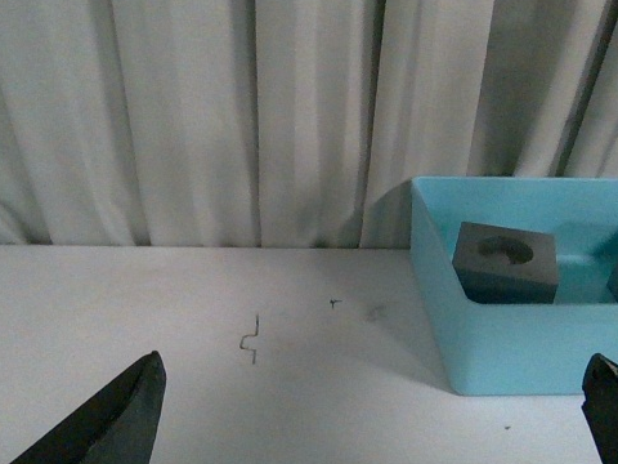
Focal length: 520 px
Guess how far pixel (211, 405) is from the lens.
approx. 42.1 cm
Guess how far pixel (313, 12) is from the lens.
approx. 47.8 cm
Guess how far pixel (547, 197) is from the lens.
approx. 57.6 cm
Guess how far pixel (237, 432) is from the lens.
approx. 39.8 cm
Guess how far pixel (316, 438) is from the lens.
approx. 39.2 cm
Guess how far pixel (94, 90) is from the lens.
approx. 52.8 cm
